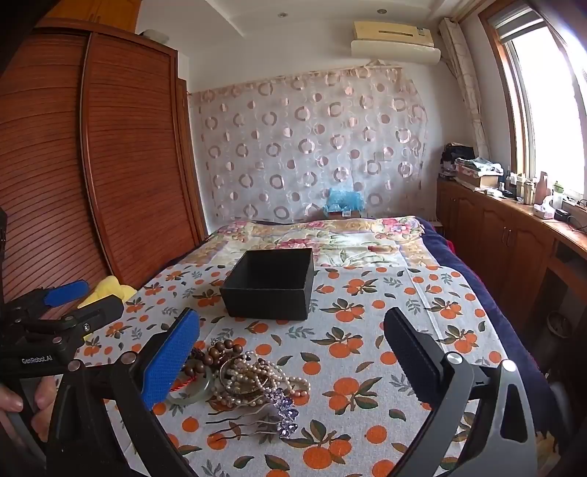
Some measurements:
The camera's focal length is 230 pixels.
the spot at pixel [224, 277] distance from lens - 46cm
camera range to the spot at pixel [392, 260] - 98cm
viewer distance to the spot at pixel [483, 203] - 113cm
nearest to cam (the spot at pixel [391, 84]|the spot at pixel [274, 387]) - the spot at pixel [274, 387]
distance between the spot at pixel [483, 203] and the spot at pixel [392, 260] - 95cm
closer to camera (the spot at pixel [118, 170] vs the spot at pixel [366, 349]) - the spot at pixel [366, 349]
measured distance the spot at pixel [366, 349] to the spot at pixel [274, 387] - 12cm
